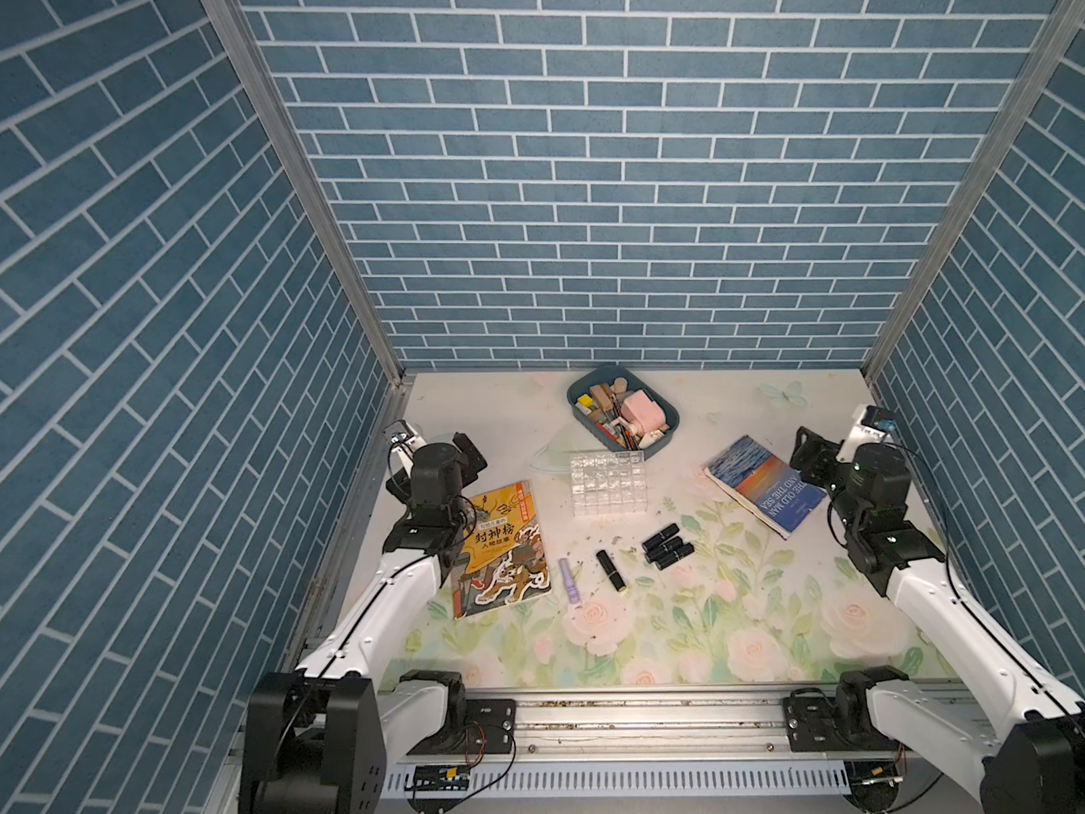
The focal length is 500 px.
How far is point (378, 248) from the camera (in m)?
1.011
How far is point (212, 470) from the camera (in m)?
0.694
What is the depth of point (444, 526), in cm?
63.7
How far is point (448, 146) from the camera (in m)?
0.862
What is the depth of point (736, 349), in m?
1.221
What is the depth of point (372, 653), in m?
0.455
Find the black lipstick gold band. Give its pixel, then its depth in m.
(618, 580), 0.897 m
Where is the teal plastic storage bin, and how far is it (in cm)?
(616, 405), 111.7 cm
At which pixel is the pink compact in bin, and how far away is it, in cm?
(638, 408), 106.8 cm
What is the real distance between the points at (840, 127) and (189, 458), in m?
1.101
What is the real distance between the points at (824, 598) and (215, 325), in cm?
105.7
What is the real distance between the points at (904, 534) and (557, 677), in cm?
56.0
